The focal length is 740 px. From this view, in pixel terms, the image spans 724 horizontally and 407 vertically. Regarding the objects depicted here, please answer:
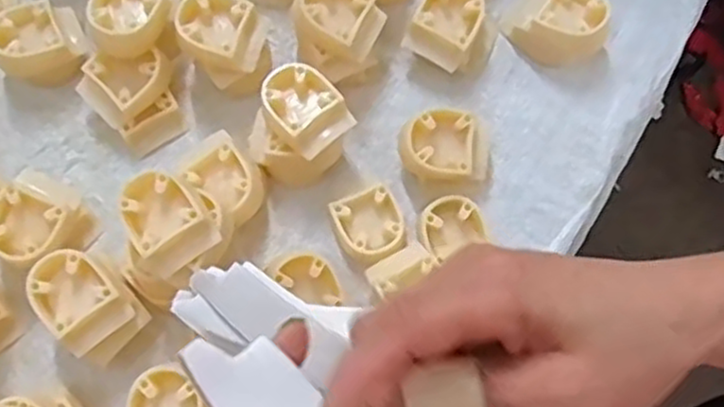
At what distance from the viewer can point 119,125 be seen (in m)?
0.531

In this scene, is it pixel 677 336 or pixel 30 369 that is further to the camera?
pixel 30 369

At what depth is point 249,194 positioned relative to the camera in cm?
50.6

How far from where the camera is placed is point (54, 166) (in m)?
0.542

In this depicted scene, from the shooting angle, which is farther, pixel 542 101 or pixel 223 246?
pixel 542 101

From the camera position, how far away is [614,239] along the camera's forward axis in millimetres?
1330

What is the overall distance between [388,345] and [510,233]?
338 mm

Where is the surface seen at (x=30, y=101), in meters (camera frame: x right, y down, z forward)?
(-0.246, -0.075, 0.550)

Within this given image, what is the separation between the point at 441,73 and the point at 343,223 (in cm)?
14.0

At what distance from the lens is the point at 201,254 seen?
1.521 feet

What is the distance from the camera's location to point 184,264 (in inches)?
18.27

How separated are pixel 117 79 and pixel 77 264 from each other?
0.139 m

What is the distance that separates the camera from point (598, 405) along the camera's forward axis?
0.704 feet

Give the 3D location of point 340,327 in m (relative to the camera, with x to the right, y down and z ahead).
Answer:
(-0.013, 0.075, 0.444)

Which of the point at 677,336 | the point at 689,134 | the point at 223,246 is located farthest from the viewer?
the point at 689,134

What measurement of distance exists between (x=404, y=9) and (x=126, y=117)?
22.3cm

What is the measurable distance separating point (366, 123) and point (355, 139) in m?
0.015

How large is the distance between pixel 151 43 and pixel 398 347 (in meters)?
0.376

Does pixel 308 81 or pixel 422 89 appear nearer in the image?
pixel 308 81

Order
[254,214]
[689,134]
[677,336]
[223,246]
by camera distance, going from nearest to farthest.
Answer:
[677,336], [223,246], [254,214], [689,134]

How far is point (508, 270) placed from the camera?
22.4 cm

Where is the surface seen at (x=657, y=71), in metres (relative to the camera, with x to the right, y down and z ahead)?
(0.229, -0.102, 0.574)

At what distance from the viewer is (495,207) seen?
54.4 cm
